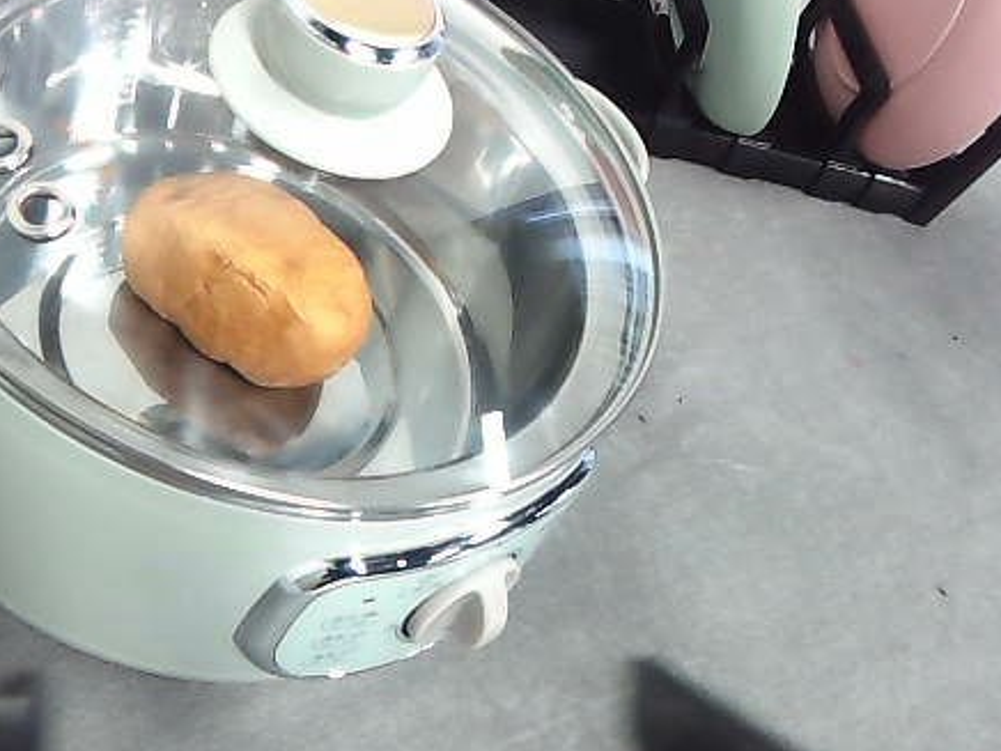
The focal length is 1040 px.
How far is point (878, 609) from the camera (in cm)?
48.6
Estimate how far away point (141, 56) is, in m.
0.38
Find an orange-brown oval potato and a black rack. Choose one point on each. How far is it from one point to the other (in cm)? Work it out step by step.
Orange-brown oval potato: at (228, 256), depth ≈ 34.1 cm
Black rack: at (616, 44), depth ≈ 65.6 cm
Gap across the image ≈ 27.8 cm
Depth gap = 65.6 − 34.1 = 31.5 cm
Distance = √(gap across the image² + depth gap²) = √(27.8² + 31.5²) = 42.0 cm
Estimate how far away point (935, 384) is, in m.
0.59
